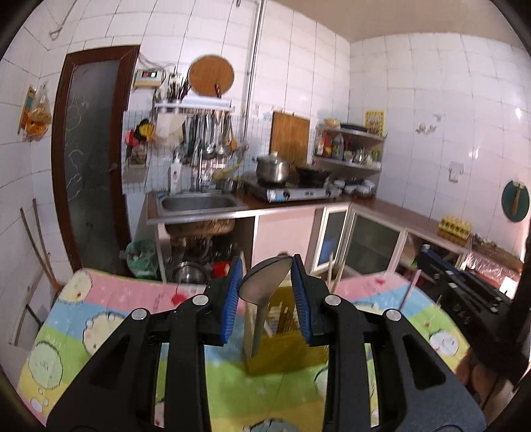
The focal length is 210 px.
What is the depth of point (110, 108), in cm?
97.9
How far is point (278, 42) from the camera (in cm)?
142.6
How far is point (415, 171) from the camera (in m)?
1.56
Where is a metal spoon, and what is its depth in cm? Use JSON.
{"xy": [264, 278], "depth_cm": 11.7}
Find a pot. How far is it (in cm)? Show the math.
Position in the image: (271, 170)
Edge pixels: (256, 167), (289, 167)
Span in the image = 289 - 256 = 33 px
Real span ≈ 23.3 cm
Distance from the camera = focal length × real span / span in the image = 210 × 23.3 / 33 = 148.3 cm
